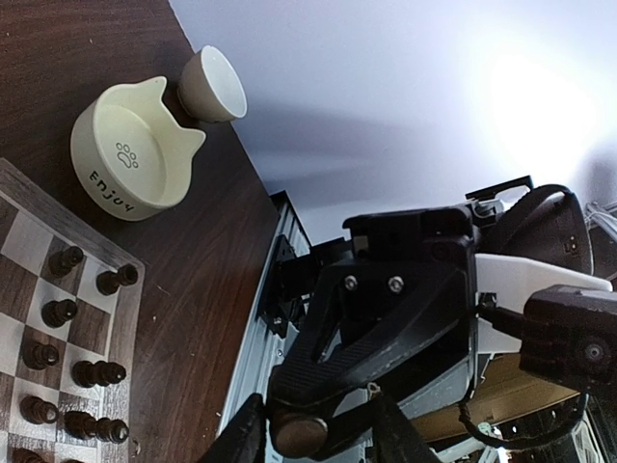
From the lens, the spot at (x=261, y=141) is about 0.619 m away.
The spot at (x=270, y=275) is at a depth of 0.494 m.
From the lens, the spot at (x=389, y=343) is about 0.097 m away.
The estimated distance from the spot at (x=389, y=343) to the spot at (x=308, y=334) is 0.030 m.
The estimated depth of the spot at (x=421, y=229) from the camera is 0.131 m.
